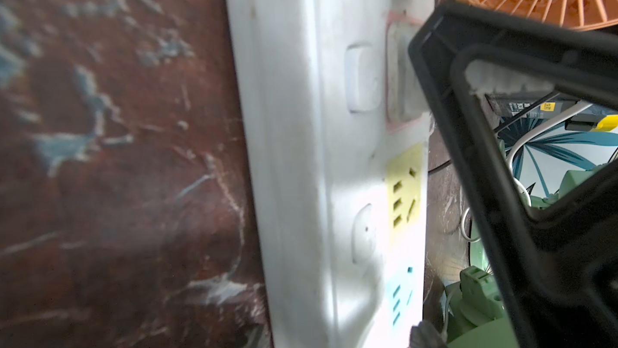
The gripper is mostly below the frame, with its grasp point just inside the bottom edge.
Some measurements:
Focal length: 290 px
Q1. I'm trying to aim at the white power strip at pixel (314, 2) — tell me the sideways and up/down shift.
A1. 0.2 in left / 3.5 in up

